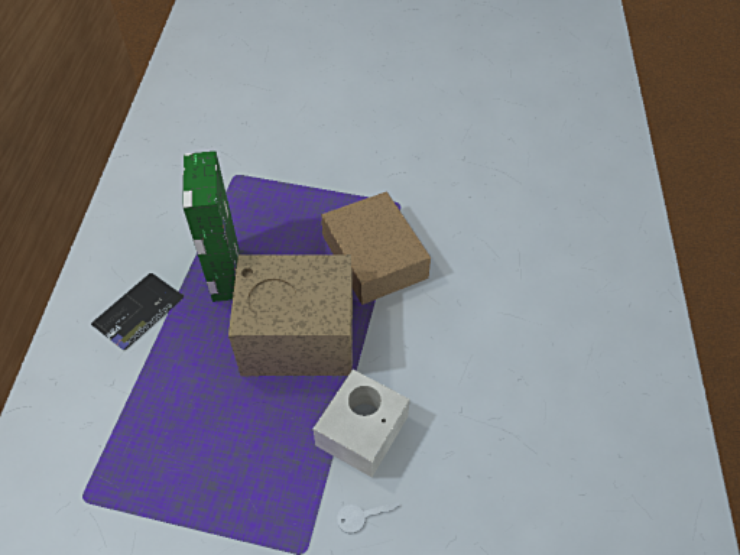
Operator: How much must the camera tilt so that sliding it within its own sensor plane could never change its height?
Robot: 36 deg
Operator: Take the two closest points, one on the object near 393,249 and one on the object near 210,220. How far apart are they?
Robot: 10 cm
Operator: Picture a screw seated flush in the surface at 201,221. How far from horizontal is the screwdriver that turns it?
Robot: 0 deg
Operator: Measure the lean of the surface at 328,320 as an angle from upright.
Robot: 90 deg
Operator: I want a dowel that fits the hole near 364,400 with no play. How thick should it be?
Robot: 3 cm
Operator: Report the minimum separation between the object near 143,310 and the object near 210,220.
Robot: 3 cm
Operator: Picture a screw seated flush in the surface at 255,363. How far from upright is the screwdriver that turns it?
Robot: 90 deg
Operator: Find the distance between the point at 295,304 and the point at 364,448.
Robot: 15 cm
